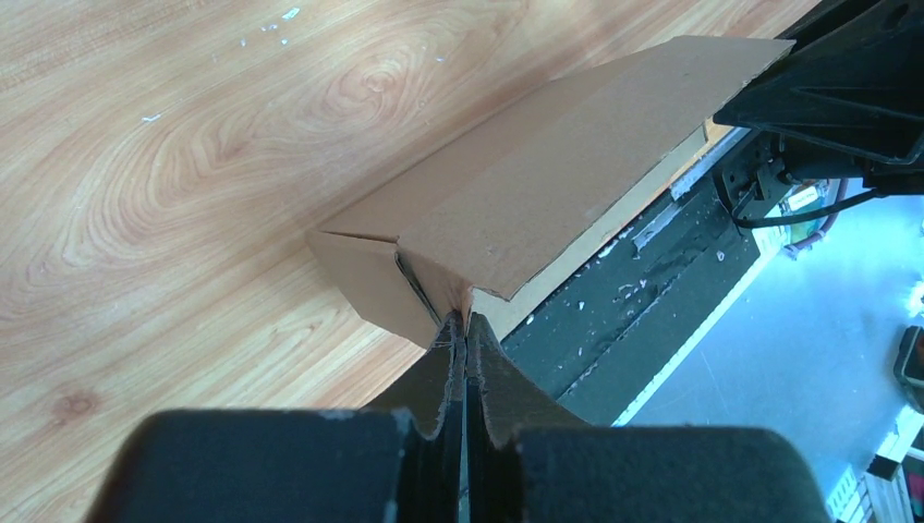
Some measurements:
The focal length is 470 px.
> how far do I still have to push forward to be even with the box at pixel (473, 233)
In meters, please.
about 0.024 m
